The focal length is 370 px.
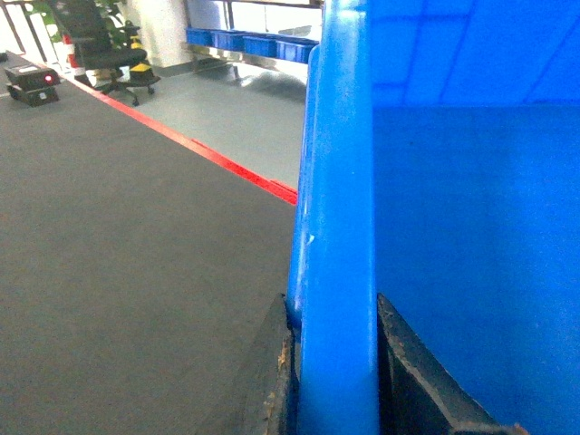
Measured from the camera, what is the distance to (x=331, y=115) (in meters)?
0.10

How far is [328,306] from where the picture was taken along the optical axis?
77 millimetres

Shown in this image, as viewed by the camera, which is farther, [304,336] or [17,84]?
[17,84]

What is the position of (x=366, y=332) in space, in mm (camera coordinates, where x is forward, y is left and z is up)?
(76, -14, -22)

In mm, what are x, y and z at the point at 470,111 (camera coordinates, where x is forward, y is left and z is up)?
(282, -133, 88)

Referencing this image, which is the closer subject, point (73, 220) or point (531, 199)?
point (531, 199)

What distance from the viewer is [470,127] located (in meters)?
0.28

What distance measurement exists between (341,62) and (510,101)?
22.5 centimetres

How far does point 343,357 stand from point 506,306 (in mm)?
194

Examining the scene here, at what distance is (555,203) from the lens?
253 millimetres

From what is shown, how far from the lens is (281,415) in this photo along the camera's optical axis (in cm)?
6.4

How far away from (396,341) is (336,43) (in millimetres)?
92

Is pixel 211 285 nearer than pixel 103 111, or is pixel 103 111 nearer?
pixel 211 285

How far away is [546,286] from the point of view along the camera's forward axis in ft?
0.75

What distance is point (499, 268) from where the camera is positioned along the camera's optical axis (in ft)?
0.77

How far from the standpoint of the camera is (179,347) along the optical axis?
0.38 metres

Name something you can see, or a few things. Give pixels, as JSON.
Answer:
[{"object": "black office chair", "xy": [95, 41]}]
